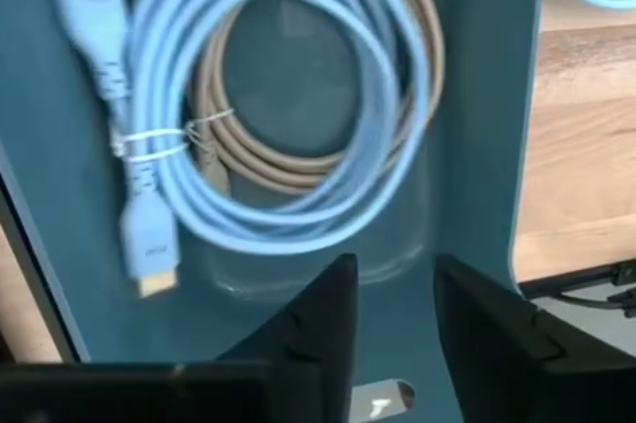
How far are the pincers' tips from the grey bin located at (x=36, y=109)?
13.7 centimetres.
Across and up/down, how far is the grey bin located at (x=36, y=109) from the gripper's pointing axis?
12.1 centimetres to the left / 3.1 centimetres up.
